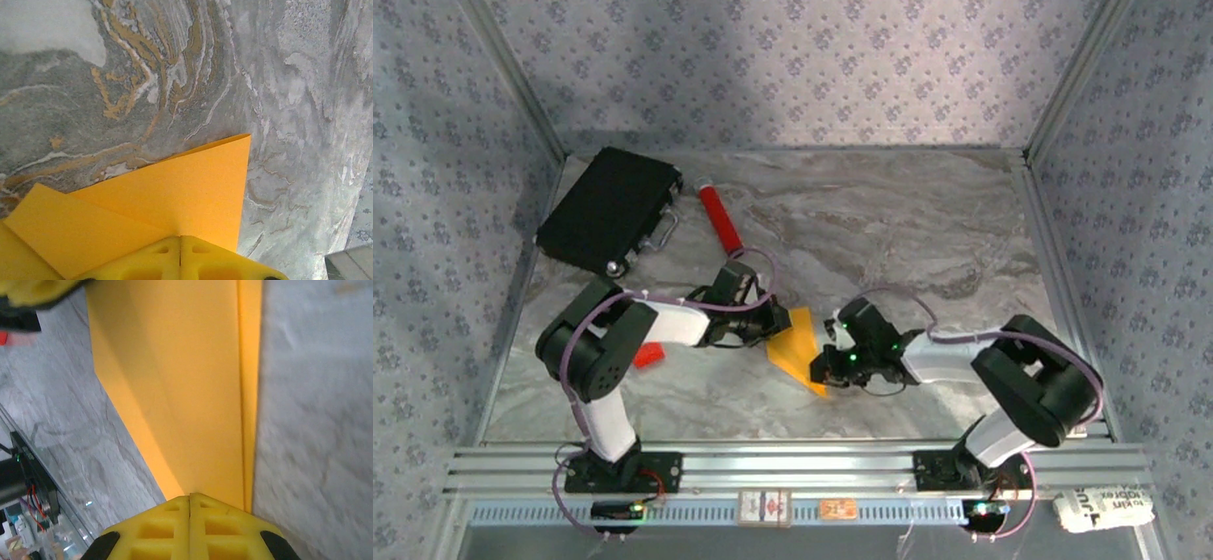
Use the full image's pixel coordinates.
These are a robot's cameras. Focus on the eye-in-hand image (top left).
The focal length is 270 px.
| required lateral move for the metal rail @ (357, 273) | Right |
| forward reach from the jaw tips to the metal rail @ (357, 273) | 2 cm |
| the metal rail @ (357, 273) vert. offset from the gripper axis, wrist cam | 3 cm down |
